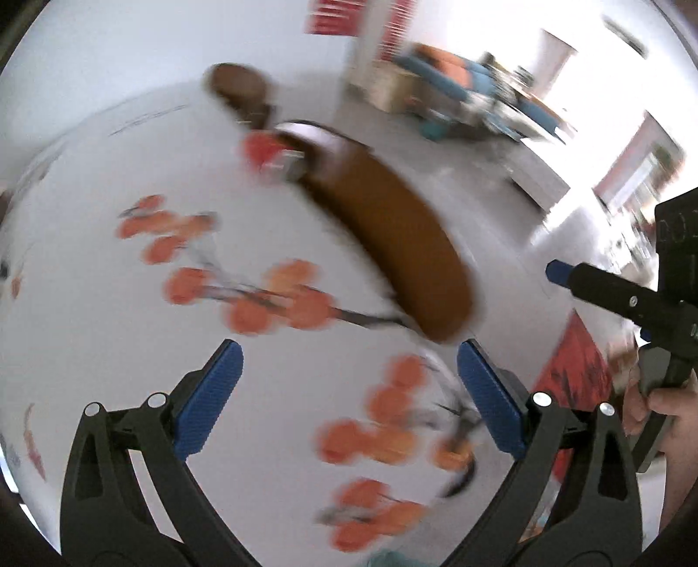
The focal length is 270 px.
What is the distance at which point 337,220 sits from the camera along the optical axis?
408 millimetres

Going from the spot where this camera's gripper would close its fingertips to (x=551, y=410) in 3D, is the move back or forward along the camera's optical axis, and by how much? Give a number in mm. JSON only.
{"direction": "back", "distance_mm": 70}

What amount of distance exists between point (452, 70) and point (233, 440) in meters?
3.600

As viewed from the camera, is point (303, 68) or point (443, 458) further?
point (303, 68)

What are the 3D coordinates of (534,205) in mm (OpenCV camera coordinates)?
(1834, -699, 2173)

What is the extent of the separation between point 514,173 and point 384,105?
1.497 meters

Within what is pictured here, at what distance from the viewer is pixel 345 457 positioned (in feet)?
0.771

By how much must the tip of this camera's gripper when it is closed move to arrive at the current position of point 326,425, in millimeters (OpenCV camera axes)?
(-24, 122, 120)

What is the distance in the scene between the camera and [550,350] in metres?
1.261

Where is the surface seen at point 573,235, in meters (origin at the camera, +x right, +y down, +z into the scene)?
(2.375, -0.426, 2.127)

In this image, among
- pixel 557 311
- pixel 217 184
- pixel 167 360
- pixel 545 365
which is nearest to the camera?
pixel 167 360

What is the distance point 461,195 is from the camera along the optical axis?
6.104 feet

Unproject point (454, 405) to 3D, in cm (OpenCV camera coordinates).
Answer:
(12.9, 16.2, 28.9)

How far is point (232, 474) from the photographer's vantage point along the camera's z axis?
0.645ft

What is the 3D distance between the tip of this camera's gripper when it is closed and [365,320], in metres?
0.200

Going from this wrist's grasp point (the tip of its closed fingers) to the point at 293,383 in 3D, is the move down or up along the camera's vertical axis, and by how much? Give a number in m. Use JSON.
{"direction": "down", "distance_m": 0.080}

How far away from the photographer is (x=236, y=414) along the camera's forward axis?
0.234 metres

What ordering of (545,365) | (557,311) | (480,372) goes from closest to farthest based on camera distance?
(480,372)
(545,365)
(557,311)

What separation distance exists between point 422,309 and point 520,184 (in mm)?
2604

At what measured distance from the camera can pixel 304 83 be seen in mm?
1019

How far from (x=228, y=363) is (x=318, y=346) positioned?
0.205 meters

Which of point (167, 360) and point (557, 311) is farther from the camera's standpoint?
point (557, 311)

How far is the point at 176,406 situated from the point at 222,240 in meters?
0.315

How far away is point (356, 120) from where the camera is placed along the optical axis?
85.16 inches

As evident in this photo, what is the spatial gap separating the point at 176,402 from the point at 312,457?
218mm

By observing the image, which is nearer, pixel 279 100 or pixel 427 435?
pixel 427 435

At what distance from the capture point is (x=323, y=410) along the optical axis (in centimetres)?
25.9
